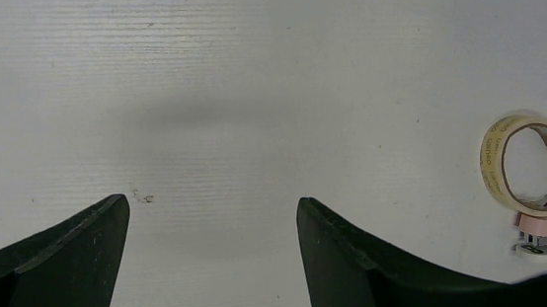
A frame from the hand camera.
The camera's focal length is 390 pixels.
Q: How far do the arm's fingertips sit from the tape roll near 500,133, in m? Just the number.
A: 0.301
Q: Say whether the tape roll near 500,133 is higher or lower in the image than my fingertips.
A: higher
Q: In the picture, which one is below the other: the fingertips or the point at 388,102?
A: the fingertips
